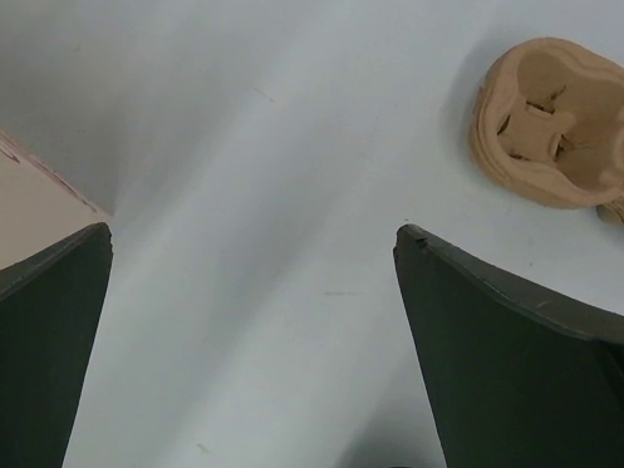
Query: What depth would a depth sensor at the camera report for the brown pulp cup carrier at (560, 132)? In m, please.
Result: 0.358 m
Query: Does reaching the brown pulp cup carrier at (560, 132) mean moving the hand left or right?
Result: Right
